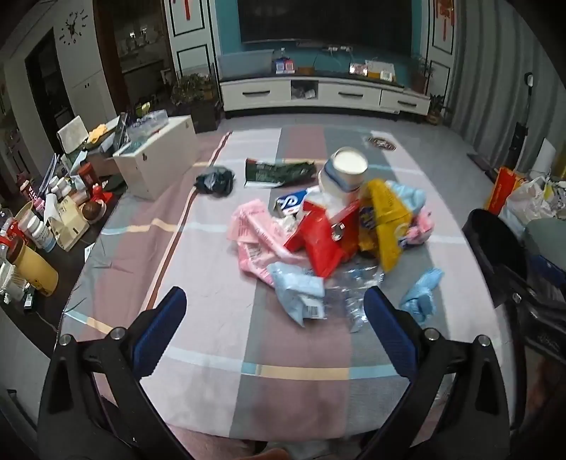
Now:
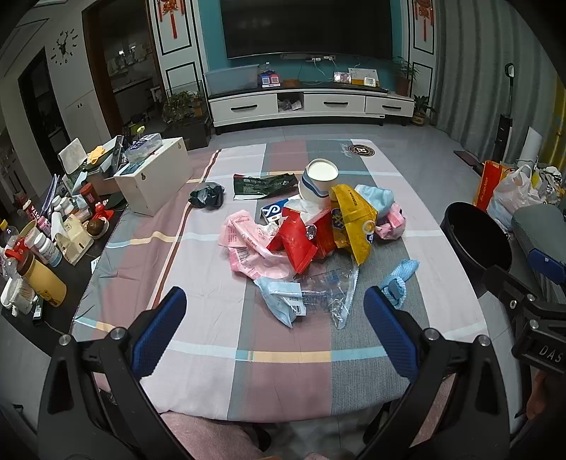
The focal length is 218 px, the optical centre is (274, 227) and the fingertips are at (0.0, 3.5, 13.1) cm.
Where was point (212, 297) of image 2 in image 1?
[217, 299]
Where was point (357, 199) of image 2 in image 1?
[393, 198]
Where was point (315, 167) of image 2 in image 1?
[342, 157]
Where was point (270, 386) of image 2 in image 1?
[279, 404]
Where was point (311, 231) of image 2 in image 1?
[337, 232]
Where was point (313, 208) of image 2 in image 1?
[337, 204]
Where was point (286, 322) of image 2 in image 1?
[301, 334]
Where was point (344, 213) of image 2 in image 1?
[378, 214]
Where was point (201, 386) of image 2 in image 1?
[203, 400]
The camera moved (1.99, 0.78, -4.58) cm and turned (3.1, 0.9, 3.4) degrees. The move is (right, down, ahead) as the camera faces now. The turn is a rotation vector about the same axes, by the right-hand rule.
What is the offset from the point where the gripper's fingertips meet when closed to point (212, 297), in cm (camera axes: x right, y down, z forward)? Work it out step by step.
In image 1: (217, 299)
Lens distortion: small
Without the rotation = (217, 299) rotated by (-3.1, -0.9, -3.4) degrees = (217, 316)
Disparity in y = 316 - 297 = 19 px
Pixels from centre = 316 - 227 = 89 px
Depth = (focal length * move down - pixels from centre * move ahead) / disparity = (218 * 0.78 - 89 * (-4.58)) / 19 = (170.04 - (-407.62)) / 19 = 577.66 / 19 = 30.4 cm
Right of the camera ≈ -9.1 cm
Down from the camera ≈ 10.3 cm
From the fingertips = (right, down, depth) - fingertips = (-9.1, 10.3, 30.4) - (0.0, 3.5, 13.1) = (-9.1, 6.8, 17.3) cm
Would the fingertips close on that exact spot? no
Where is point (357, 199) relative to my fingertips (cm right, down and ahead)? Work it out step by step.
In image 1: (393, 198)
Lens distortion: too large to triangulate
Depth ≈ 26.4 cm
Right of the camera ≈ 10.6 cm
Down from the camera ≈ -3.6 cm
From the fingertips = (right, down, depth) - fingertips = (10.6, -3.6, 26.4) - (0.0, 3.5, 13.1) = (10.6, -7.1, 13.3) cm
Would the fingertips close on that exact spot? no
